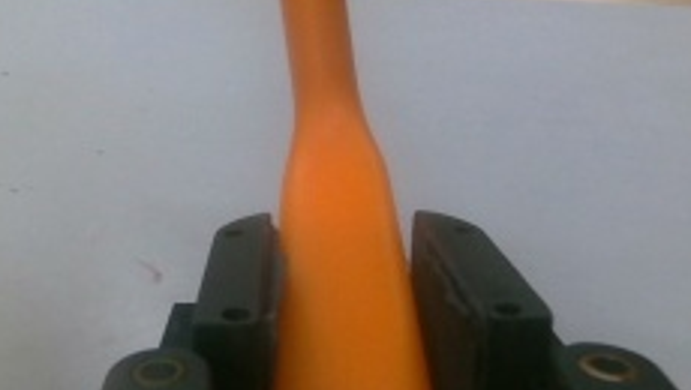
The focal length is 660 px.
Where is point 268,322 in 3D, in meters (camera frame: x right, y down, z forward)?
(-0.009, 0.015, 0.077)

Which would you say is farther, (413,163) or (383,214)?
(413,163)

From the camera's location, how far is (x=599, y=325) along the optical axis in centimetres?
18.6

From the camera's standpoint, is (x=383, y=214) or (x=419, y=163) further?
(x=419, y=163)

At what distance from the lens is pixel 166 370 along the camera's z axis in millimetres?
68

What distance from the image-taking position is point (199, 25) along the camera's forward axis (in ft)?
1.131

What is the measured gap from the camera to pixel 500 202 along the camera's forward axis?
0.748 ft

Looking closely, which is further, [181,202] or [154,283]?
[181,202]

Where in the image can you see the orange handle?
(340, 319)

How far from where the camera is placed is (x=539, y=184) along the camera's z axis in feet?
0.773

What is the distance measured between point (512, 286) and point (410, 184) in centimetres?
15.4

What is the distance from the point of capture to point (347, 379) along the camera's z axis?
82 millimetres

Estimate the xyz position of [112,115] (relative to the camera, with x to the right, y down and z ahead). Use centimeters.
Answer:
(-10.1, -3.5, 27.6)

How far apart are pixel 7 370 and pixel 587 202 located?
0.622ft

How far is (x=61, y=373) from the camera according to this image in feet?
0.564

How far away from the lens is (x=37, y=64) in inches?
12.44

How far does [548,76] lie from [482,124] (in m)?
0.050

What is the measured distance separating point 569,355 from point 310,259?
40mm
